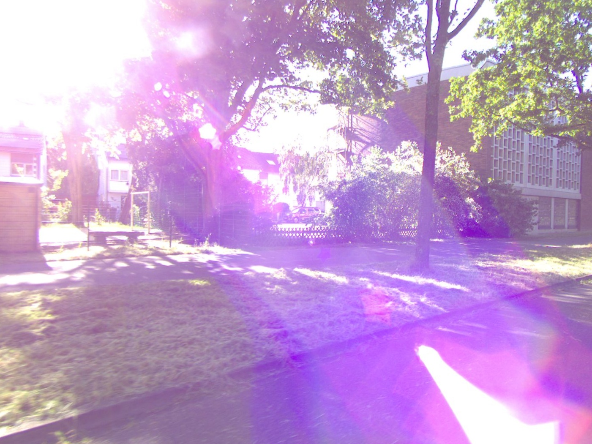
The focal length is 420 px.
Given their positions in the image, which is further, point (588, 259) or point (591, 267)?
point (588, 259)

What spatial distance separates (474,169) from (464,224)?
12.9 ft

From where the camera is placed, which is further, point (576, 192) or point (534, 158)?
point (576, 192)

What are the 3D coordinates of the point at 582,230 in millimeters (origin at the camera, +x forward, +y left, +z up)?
(30289, -20375, -597)

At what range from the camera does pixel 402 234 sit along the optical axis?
20493 mm

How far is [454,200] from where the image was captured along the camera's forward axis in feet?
67.3

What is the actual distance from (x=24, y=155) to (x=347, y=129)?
32.1 metres

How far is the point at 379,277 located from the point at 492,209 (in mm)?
18365

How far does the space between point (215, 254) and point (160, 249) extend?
5.36 ft

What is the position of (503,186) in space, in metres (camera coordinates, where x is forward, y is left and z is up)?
(24.81, -12.12, 2.00)

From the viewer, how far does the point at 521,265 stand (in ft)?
36.2

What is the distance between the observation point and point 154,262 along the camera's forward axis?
32.6 ft

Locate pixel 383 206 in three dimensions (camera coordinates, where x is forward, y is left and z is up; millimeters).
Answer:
(17760, -3693, 629)

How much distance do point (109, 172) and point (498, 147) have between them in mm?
38941

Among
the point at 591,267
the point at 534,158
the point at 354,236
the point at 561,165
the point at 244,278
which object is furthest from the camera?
the point at 561,165

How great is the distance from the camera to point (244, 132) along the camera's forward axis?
18.9 m

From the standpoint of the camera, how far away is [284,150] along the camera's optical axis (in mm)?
53327

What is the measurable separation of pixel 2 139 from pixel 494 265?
152 feet

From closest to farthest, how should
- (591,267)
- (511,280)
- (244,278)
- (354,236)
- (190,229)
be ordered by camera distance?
(244,278), (511,280), (591,267), (354,236), (190,229)

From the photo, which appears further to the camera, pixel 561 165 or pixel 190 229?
pixel 561 165

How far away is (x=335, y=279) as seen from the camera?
27.2ft

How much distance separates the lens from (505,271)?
31.9 ft

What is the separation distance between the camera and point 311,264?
415 inches
